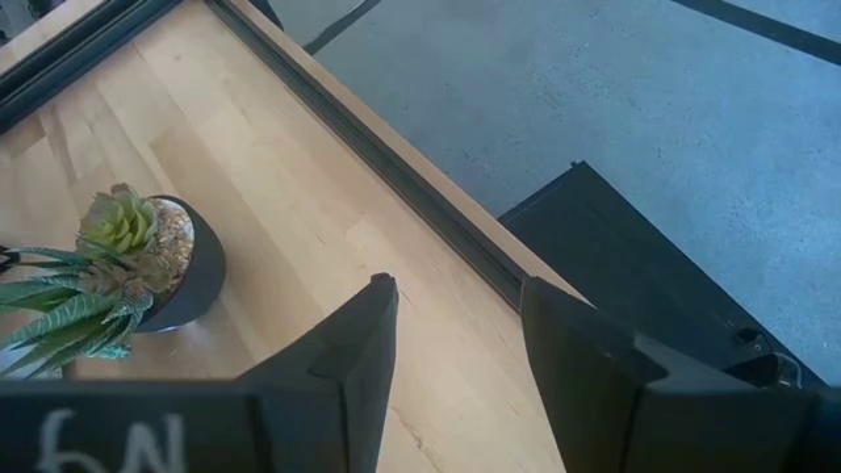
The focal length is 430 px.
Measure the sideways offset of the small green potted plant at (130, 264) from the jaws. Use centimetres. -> left: 19.4 cm
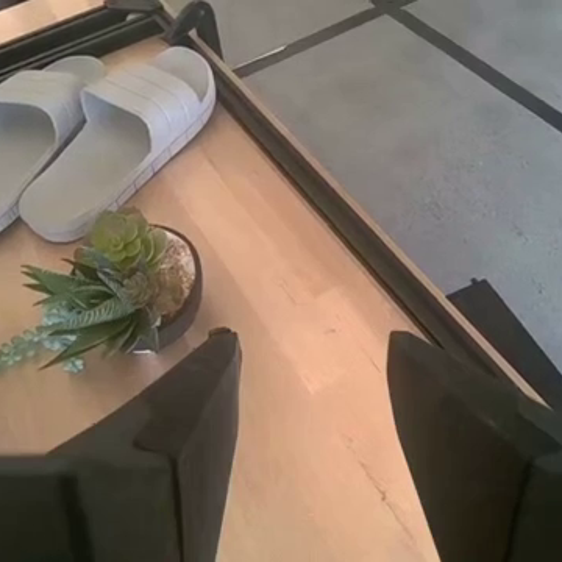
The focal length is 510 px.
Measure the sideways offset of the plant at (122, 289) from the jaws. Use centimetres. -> left: 10.4 cm
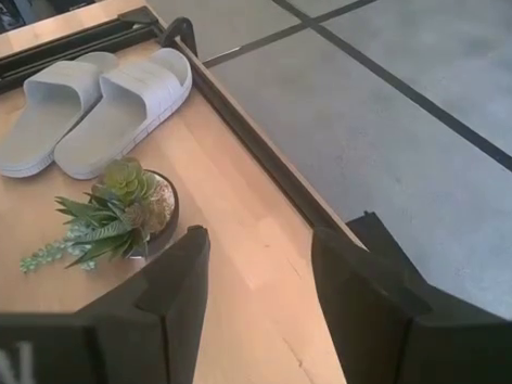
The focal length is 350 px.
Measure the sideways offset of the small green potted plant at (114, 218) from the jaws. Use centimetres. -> left: 11.8 cm
